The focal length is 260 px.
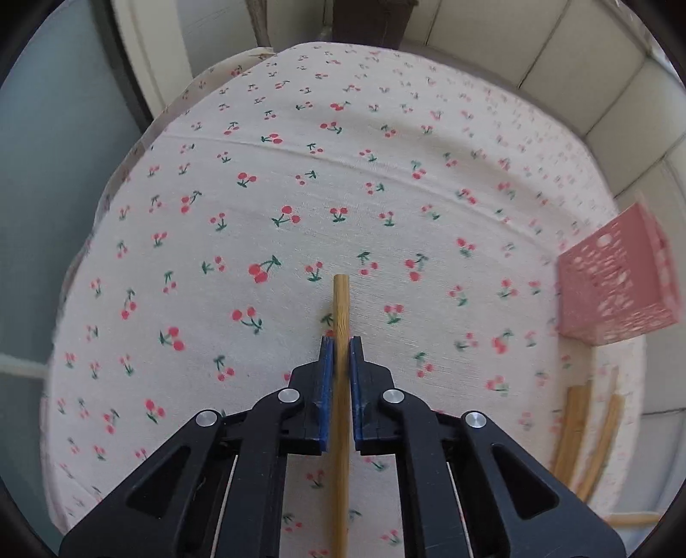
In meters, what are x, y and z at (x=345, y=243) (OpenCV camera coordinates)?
(0.001, -0.021, 0.153)

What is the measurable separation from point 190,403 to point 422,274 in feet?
0.50

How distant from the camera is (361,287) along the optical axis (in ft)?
0.48

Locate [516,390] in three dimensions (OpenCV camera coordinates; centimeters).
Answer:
(11.4, 7.3, 13.5)

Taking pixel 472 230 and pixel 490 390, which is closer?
pixel 490 390

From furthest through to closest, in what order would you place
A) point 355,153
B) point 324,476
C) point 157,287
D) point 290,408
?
point 355,153 > point 157,287 > point 324,476 > point 290,408

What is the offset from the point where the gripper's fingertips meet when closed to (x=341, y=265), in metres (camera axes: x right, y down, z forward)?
(-0.001, -0.043, 0.018)

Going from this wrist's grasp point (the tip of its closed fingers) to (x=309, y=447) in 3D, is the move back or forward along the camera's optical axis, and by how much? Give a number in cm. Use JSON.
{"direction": "back", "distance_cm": 7.0}

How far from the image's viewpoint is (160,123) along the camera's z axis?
18.0 cm

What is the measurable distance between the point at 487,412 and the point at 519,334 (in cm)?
5.7

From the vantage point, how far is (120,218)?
0.14 metres

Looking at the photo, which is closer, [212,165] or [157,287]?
[157,287]

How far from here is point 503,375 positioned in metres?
0.14

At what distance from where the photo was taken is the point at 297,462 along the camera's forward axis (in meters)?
0.11

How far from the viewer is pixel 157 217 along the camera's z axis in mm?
145

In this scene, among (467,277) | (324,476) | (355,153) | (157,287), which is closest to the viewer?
(324,476)

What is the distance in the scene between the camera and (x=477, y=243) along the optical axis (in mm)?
165

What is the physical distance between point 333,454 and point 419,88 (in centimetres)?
31.8

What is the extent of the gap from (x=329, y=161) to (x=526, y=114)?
12.06 inches

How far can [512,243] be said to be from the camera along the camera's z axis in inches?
6.71

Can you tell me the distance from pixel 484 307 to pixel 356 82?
9.22 inches

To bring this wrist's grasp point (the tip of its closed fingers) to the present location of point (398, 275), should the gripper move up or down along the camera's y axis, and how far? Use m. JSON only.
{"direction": "up", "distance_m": 0.038}

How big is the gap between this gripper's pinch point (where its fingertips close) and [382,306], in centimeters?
3.2

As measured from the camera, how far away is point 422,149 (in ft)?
0.61

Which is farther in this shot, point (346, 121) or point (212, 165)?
point (346, 121)

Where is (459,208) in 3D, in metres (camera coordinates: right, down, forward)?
(0.084, -0.052, 0.173)

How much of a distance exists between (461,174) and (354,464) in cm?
21.2
